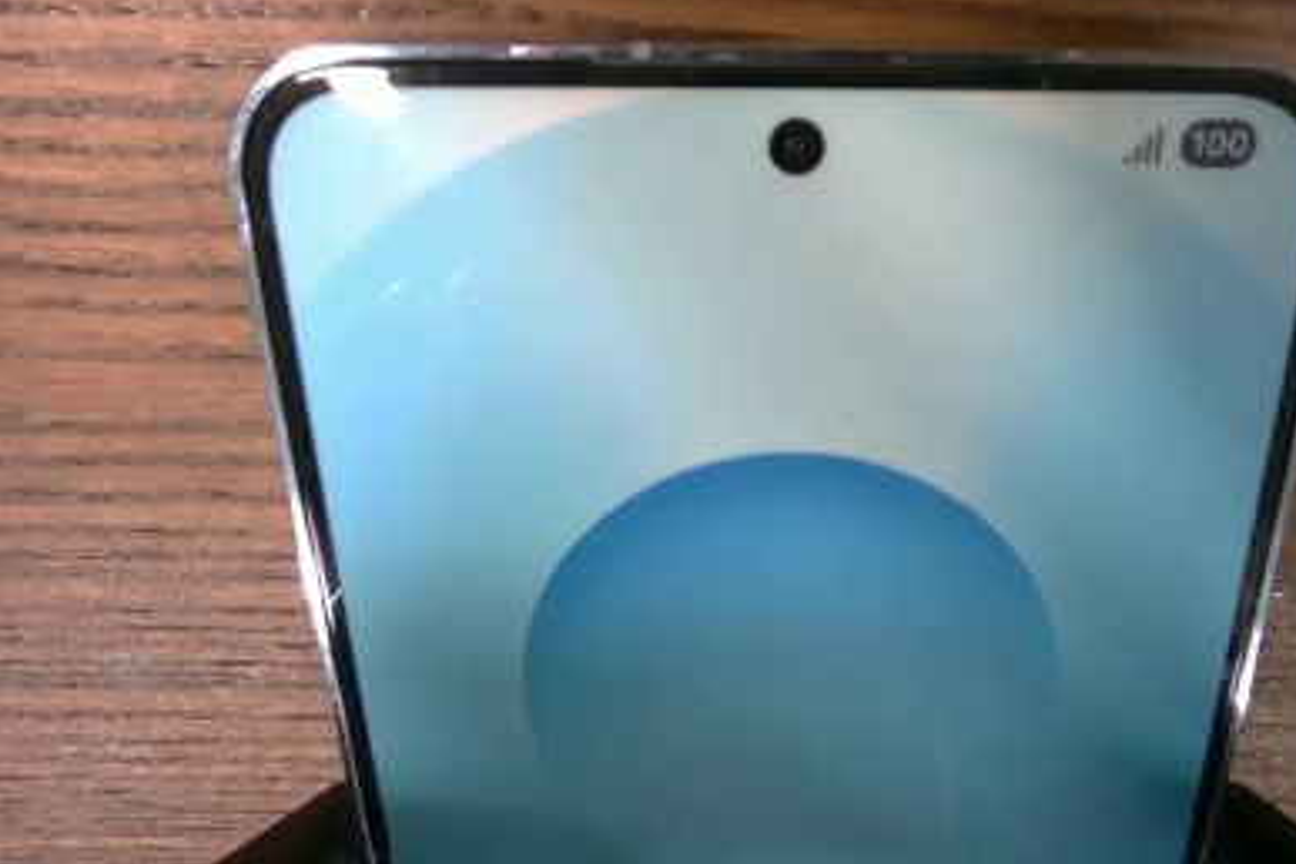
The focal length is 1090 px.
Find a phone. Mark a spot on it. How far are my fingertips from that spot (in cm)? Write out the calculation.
Where the fingertips would meet: pixel (790, 839), depth ≈ 9.5 cm
Phone: pixel (788, 349), depth ≈ 6.8 cm
Forward = object depth − fingertip depth = 6.8 − 9.5 = -2.7 cm
Right of the fingertips ≈ 0.0 cm
Down from the fingertips ≈ -4.0 cm
Total distance = √(forward² + right² + down²) = √((-2.7)² + 0.0² + (-4.0)²) = 4.8 cm
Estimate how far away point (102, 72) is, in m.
0.072
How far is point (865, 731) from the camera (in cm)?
7.9
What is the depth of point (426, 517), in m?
0.072
